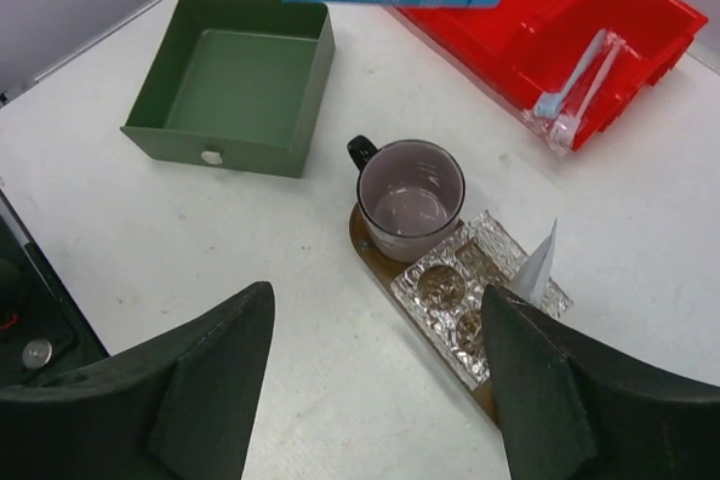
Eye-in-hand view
lateral delta fingertips to the white pointed tube near (540,262) right: 9.5 cm
With 20 cm more along my pointing direction, would I still be short of the white pointed tube near (540,262)? no
